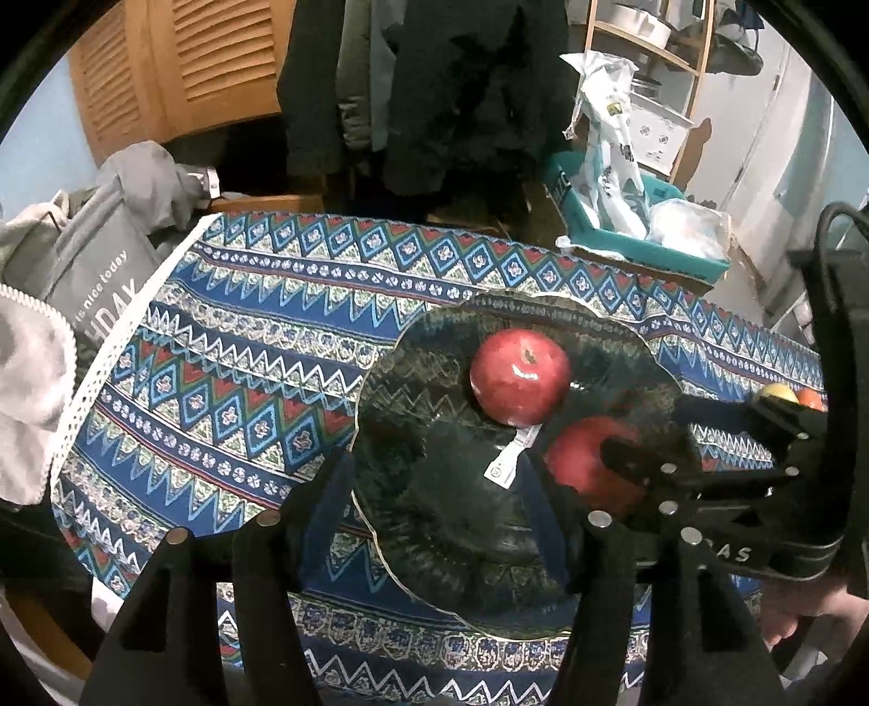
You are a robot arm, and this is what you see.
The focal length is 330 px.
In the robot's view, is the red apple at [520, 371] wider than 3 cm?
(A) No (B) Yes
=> B
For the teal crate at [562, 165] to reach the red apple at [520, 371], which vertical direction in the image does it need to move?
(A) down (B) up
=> A
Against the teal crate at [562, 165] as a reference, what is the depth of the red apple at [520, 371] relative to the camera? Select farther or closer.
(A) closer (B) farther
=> A
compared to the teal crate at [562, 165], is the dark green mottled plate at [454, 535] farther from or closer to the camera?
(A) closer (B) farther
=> A
